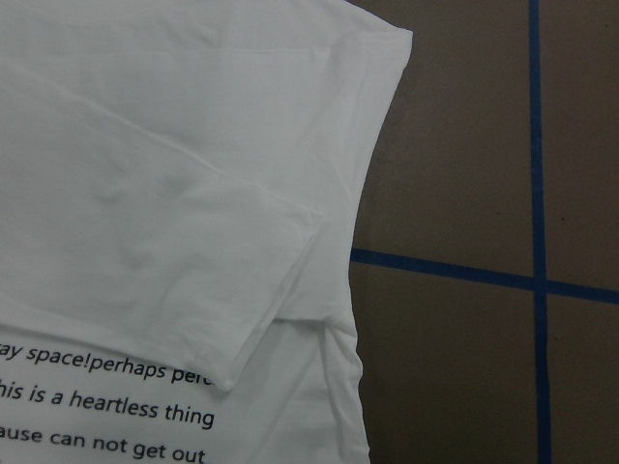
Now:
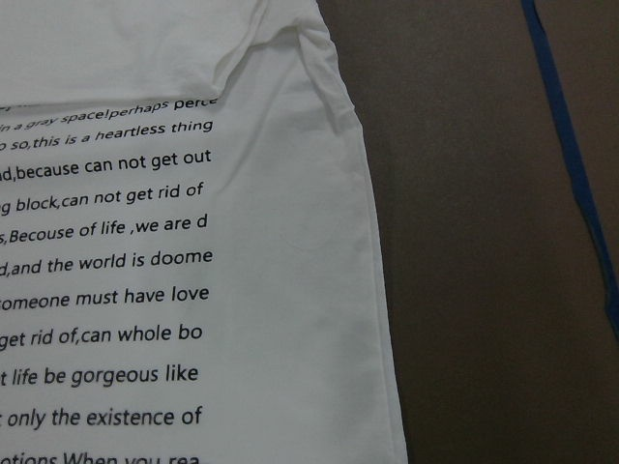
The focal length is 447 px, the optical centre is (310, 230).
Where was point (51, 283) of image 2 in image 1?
out of view
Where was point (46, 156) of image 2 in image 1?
[2, 411]
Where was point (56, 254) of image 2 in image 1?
out of view
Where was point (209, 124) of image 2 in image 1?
[210, 418]
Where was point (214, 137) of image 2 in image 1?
[212, 438]
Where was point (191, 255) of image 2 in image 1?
out of view
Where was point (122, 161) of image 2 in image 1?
[98, 441]
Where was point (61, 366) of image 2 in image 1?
out of view
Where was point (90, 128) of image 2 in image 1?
[64, 380]
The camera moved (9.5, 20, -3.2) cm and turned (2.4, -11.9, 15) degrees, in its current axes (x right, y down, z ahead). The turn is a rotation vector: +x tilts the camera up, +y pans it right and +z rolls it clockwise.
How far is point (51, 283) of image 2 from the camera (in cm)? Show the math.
Same point in image 1: out of view, so can't triangulate
Depth by eye ≈ 27.6 cm
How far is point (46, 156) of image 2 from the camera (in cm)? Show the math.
Same point in image 1: (2, 411)
Lens distortion: small
Corrected for the turn = (2, 411) rotated by (-2.4, 11.9, -15) degrees = (170, 471)
Parallax in y = 471 - 156 = 315 px
Pixels from centre = 471 - 230 = 241 px
Depth = (focal length · move down - pixels from centre · move ahead) / parallax = (447 · 20 - 241 · (-3.2)) / 315 = (8940 - (-771.2)) / 315 = 9711.2 / 315 = 30.8 cm
